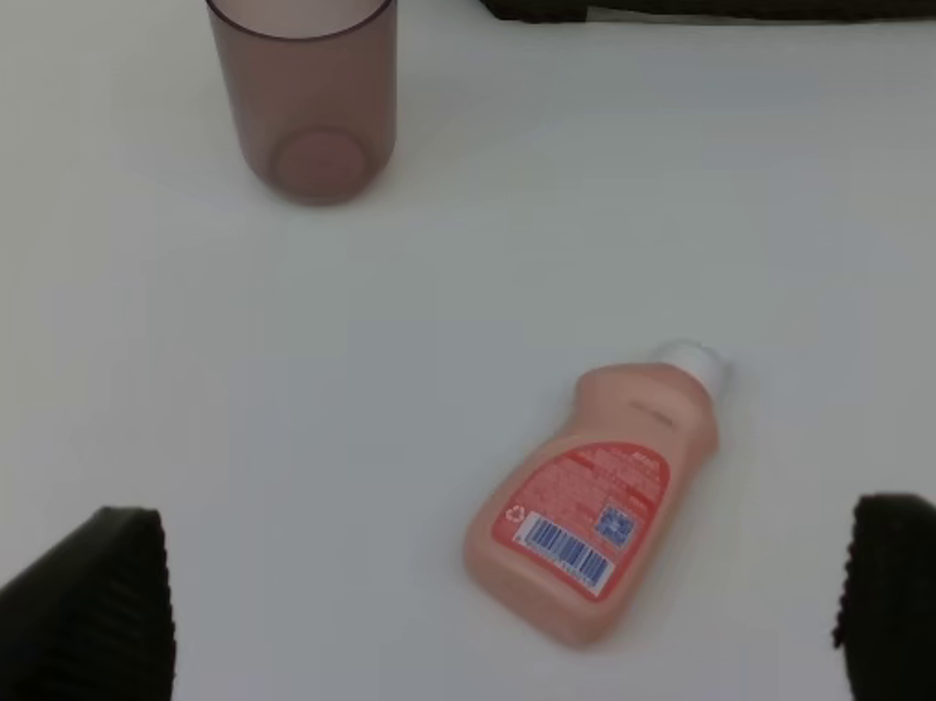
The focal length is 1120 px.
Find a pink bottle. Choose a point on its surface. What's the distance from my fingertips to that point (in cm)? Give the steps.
Where the fingertips would meet: at (505, 538), depth: about 12.4 cm
Pink bottle: at (562, 543), depth: about 35.4 cm
Ahead = object depth - fingertip depth = 35.4 - 12.4 = 23.0 cm
Right of the fingertips: about 2.4 cm
Down from the fingertips: about 5.8 cm
Distance = sqrt(ahead^2 + right^2 + down^2) = sqrt(23.0^2 + 2.4^2 + 5.8^2) = 23.8 cm
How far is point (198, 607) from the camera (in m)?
0.37
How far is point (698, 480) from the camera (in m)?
0.40
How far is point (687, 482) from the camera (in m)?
0.38
